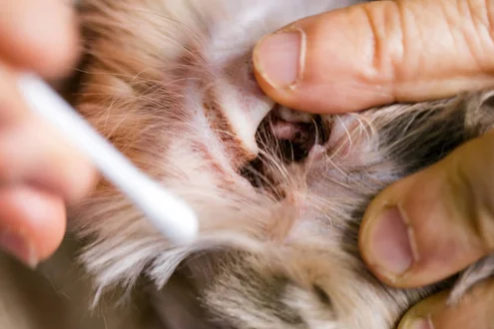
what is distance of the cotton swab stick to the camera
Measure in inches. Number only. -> 5.6
